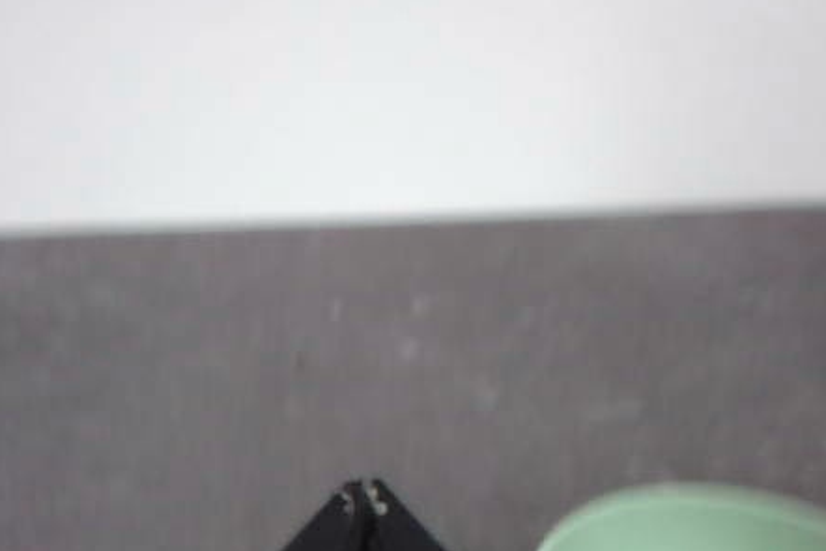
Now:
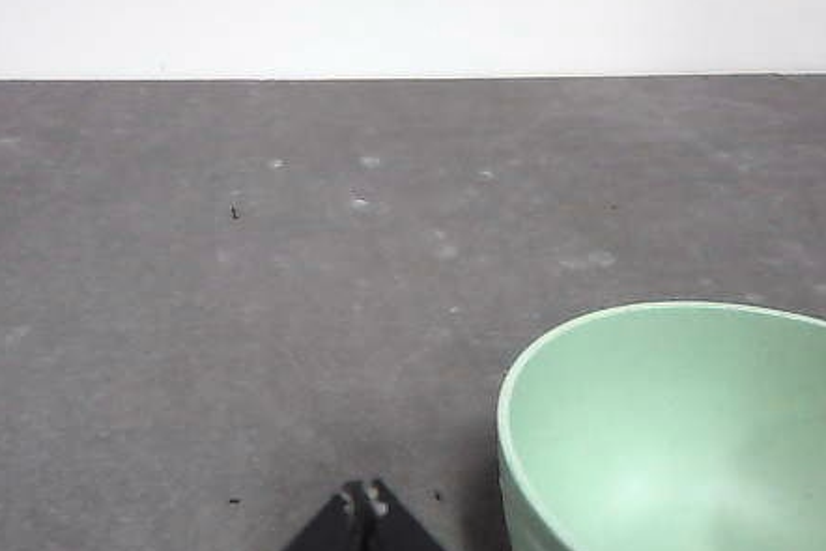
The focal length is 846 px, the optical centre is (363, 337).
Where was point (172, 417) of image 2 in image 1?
out of view
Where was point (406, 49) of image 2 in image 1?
[453, 191]
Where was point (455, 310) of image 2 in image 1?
[494, 461]
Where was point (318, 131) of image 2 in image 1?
[373, 275]
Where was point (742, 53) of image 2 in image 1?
[769, 185]
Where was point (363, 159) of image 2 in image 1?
[414, 304]
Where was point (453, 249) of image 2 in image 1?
[494, 397]
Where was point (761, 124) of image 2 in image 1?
[785, 260]
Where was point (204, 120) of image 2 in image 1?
[272, 266]
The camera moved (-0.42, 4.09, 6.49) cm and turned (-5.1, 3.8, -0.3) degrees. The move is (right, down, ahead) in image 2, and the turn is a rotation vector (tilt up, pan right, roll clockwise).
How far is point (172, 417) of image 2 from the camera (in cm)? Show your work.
Same point in image 1: out of view, so can't triangulate
Depth ≈ 34.5 cm
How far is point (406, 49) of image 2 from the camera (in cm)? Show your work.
Same point in image 1: (453, 191)
Lens distortion: small
Corrected for the turn = (453, 191) rotated by (5.1, -3.8, 0.3) degrees = (399, 113)
Parallax in y = 113 − 49 = 64 px
Pixels from centre = 113 − 337 = -224 px
Depth = (focal length × move down − pixels from centre × move ahead) / parallax = (846 × 4.09 − (-224) × 6.49) / 64 = (3460.14 − (-1453.76)) / 64 = 4913.9 / 64 = 76.8 cm
